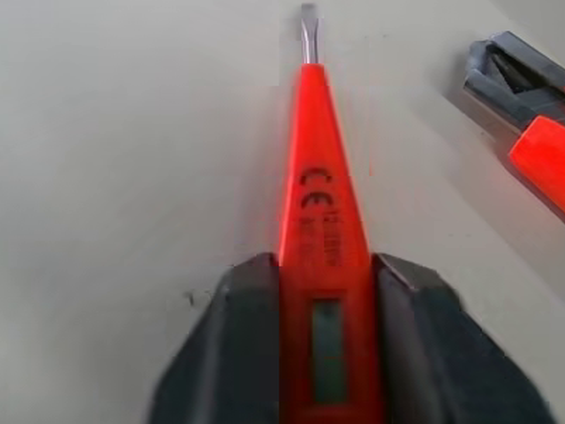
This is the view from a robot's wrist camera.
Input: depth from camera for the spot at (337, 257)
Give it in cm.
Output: 9.1
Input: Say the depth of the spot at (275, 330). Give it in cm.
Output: 7.2
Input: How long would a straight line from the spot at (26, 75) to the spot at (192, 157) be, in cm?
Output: 4.0
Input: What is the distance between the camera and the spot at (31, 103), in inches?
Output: 4.5
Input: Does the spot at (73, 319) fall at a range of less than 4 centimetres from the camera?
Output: no
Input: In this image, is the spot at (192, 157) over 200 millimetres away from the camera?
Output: no
